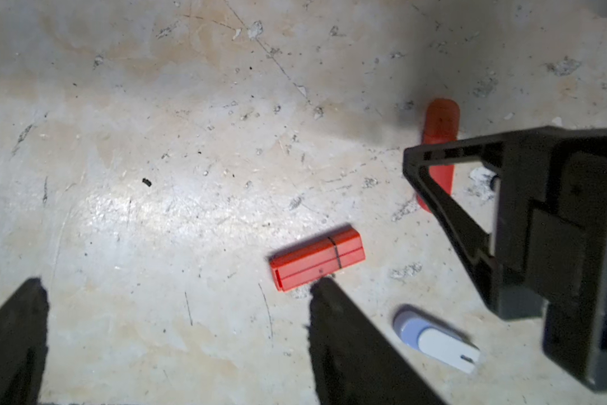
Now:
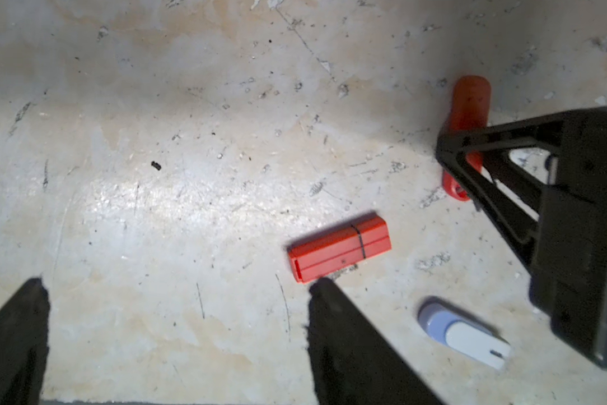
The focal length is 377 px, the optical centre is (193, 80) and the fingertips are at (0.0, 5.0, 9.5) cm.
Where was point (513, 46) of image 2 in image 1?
[474, 72]
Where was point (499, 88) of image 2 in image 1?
[464, 110]
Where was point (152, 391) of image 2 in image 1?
[143, 395]
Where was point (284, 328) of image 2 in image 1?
[267, 334]
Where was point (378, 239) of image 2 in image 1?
[353, 250]
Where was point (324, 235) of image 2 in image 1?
[303, 247]
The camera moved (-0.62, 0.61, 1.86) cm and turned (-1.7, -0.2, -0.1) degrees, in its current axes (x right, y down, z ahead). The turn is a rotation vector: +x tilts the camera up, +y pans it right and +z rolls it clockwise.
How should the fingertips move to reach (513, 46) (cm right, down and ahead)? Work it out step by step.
Same point in image 1: (474, 72)
Lens distortion: small
Without the rotation = (474, 72) rotated by (1.7, 0.2, 0.1) degrees = (476, 61)
Parallax in x = 476 - 513 = -37 px
Pixels from centre = 476 - 193 = 283 px
Depth = (focal length * move right - pixels from centre * move ahead) / parallax = (377 * (-0.62) - 283 * 1.86) / (-37) = (-233.74 - 526.38) / (-37) = -760.12 / (-37) = 20.5 cm
Right of the camera ≈ 17.5 cm
Down from the camera ≈ -1.7 cm
Offset = (right, down, depth) - fingertips = (17.5, -1.7, 20.5) - (0.0, 5.0, 9.5) = (17.5, -6.7, 11.0) cm
Between the fingers? no
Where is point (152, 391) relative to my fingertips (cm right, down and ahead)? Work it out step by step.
Same point in image 1: (143, 395)
Lens distortion: small
Without the rotation = (143, 395) rotated by (1.7, 0.2, 0.1) degrees = (145, 376)
Parallax in y = 376 - 391 = -15 px
Pixels from centre = 376 - 80 = 296 px
Depth = (focal length * move down - pixels from centre * move ahead) / parallax = (377 * 0.61 - 296 * 1.86) / (-15) = (229.97 - 550.56) / (-15) = -320.59 / (-15) = 21.4 cm
Right of the camera ≈ -2.3 cm
Down from the camera ≈ 16.6 cm
Offset = (right, down, depth) - fingertips = (-2.3, 16.6, 21.4) - (0.0, 5.0, 9.5) = (-2.3, 11.6, 11.9) cm
Between the fingers? no
